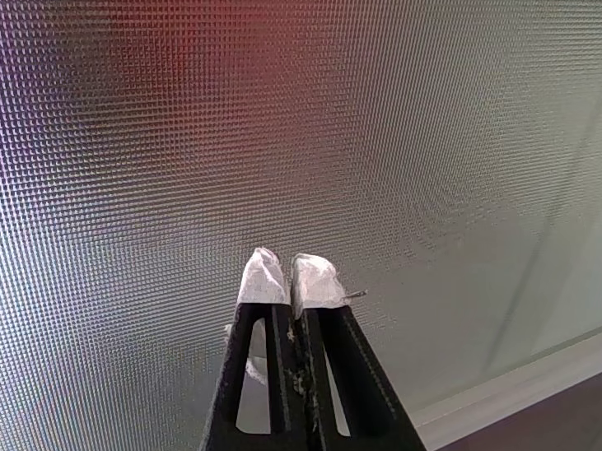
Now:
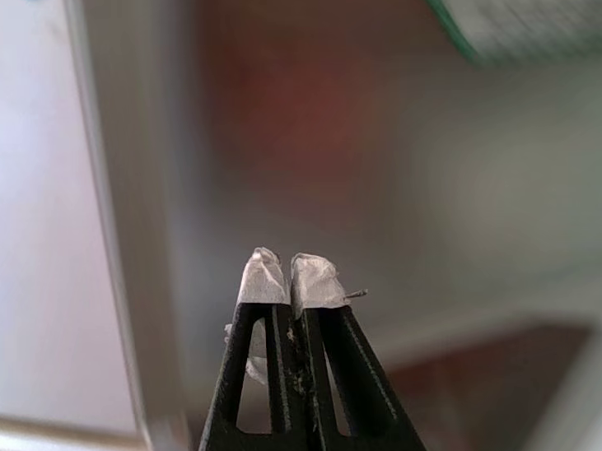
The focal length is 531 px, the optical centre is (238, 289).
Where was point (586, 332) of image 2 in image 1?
out of view
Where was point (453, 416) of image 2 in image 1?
out of view
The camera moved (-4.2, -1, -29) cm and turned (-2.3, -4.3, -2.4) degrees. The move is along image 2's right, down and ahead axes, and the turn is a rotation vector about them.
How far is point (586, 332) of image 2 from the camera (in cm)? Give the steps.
In image 1: out of view, so can't triangulate
Depth by eye ≈ 64.2 cm
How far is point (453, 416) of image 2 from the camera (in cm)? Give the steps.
In image 1: out of view, so can't triangulate
Depth by eye ≈ 77.5 cm
